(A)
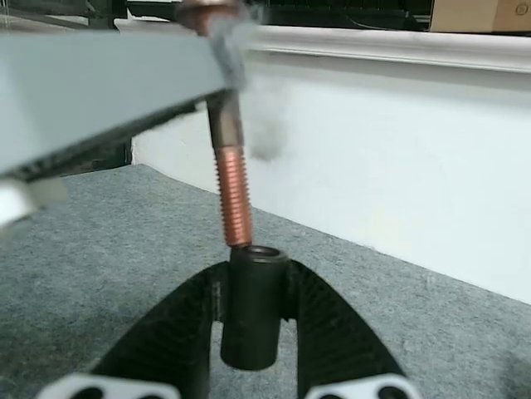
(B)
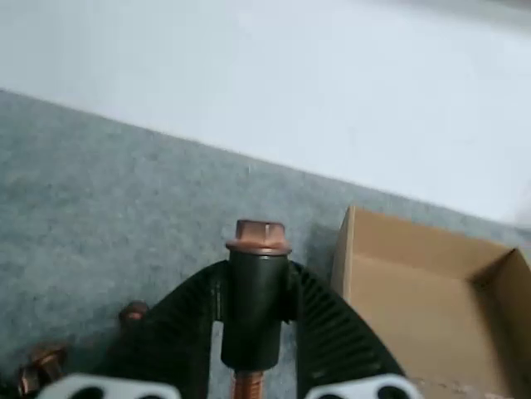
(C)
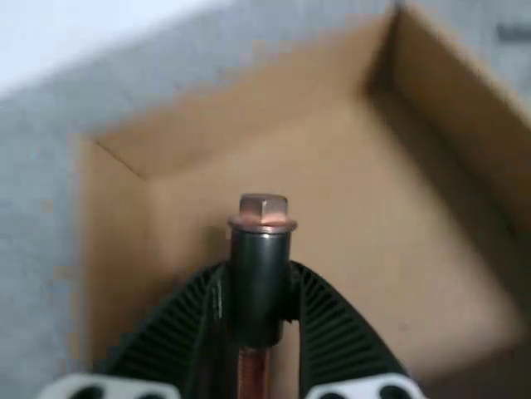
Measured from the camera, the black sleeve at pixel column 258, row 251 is 109 millimeters away.
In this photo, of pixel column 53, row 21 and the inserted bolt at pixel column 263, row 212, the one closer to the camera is the inserted bolt at pixel column 263, row 212.
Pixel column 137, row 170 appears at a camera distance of 176 millimeters.
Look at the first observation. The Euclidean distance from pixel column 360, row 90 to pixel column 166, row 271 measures 311 millimeters.
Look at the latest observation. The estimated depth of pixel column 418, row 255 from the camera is 154 millimeters.
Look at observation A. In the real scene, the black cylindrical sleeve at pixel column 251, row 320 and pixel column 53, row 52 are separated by 80 millimeters, point to point.
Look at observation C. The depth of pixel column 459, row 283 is 145 millimeters.
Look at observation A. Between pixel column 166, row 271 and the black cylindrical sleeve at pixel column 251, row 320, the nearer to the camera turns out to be the black cylindrical sleeve at pixel column 251, row 320.
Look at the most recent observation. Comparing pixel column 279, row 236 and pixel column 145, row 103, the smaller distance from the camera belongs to pixel column 279, row 236.
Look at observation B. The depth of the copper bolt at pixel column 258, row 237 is 109 millimeters.
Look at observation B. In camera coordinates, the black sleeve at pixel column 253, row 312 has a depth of 110 millimeters.
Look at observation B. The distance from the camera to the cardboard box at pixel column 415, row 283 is 323 millimeters.
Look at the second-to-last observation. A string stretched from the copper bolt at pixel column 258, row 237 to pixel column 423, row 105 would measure 348 millimeters.
